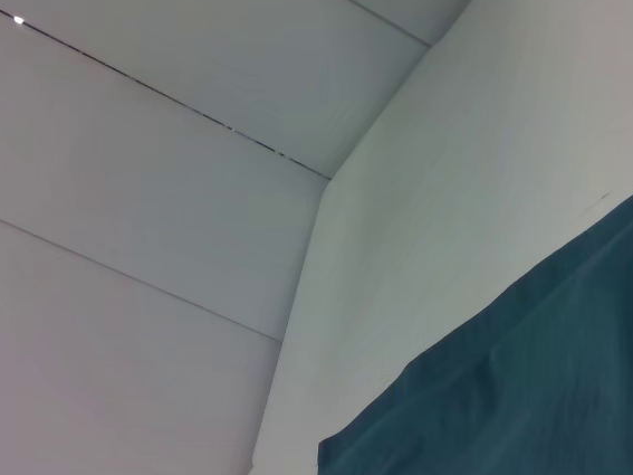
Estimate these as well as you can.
Which is closer to the camera if you compare pixel (257,159) and pixel (447,285)?
pixel (447,285)
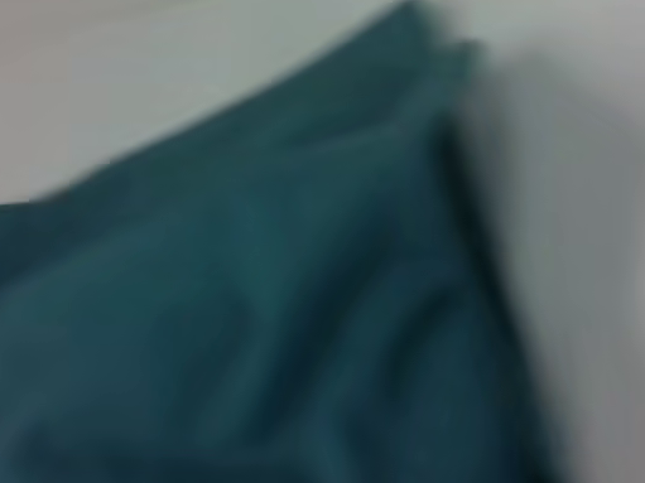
Which is closer to the camera if you compare pixel (481,125) and pixel (533,347)?
pixel (533,347)
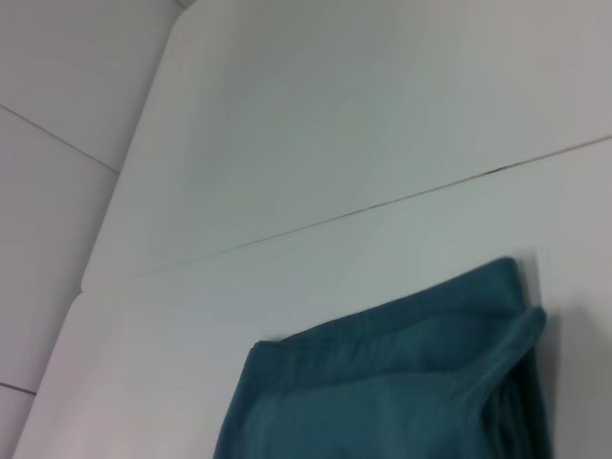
Which is closer to the camera if you compare pixel (533,225) and the table located at (316,143)?
pixel (533,225)
